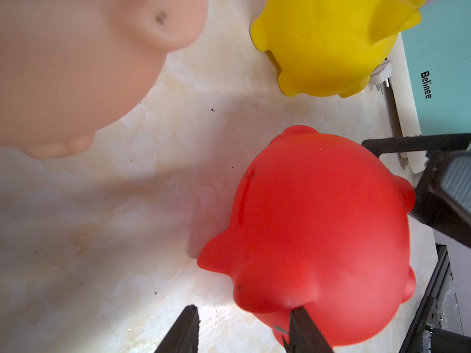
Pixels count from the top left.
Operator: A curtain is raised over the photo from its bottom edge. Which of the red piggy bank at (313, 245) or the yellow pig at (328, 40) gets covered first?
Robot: the red piggy bank
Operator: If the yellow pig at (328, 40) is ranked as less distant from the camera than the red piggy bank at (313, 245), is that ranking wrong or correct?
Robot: wrong
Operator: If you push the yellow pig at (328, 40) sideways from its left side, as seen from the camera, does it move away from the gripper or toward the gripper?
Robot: away from the gripper
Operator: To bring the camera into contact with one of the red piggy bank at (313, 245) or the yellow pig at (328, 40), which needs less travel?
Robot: the red piggy bank
